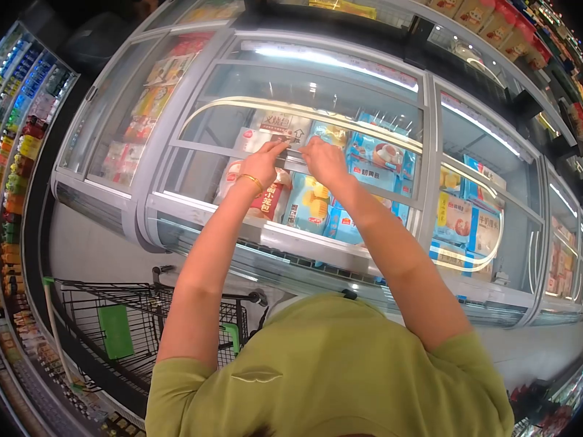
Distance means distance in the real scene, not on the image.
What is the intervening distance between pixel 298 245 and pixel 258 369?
1.068ft

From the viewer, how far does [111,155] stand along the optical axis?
95.6cm

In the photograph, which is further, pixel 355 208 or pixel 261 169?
pixel 261 169

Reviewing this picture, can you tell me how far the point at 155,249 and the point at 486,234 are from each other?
4.577 feet

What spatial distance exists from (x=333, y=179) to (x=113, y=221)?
2.339ft

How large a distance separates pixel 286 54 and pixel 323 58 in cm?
13.0

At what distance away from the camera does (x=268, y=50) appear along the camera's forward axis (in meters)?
0.618

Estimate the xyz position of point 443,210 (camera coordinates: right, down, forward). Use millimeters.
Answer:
(650, -36, 794)

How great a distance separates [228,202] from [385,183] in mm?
647

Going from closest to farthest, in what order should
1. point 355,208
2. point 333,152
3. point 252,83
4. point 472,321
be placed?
1. point 355,208
2. point 333,152
3. point 472,321
4. point 252,83

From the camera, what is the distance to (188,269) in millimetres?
297

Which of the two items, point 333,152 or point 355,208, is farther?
point 333,152

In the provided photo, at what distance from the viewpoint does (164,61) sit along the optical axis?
1051 mm

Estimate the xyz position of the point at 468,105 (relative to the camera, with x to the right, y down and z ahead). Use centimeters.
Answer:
(66.4, -42.9, 55.6)

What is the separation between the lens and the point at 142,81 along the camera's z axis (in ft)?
3.445

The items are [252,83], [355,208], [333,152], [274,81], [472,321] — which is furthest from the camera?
[274,81]

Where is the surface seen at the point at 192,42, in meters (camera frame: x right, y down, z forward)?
(-0.740, -1.332, 1.159)

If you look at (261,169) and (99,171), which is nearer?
(261,169)

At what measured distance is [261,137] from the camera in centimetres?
79.7

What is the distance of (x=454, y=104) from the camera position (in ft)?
1.881

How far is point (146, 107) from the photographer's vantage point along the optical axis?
1.056 metres

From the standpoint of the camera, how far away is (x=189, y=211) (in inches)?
19.95

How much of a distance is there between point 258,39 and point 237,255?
757mm
